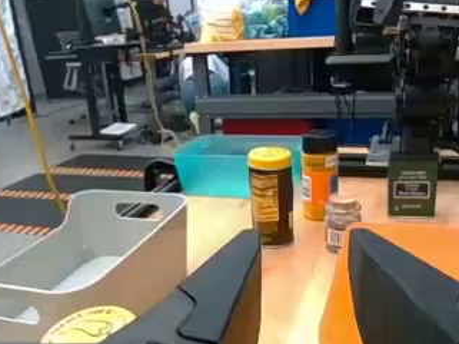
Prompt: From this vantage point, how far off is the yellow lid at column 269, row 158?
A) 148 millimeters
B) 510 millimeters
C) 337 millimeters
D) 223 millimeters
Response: B

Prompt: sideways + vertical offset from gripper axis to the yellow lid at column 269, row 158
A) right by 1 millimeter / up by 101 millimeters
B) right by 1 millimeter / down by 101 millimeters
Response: B

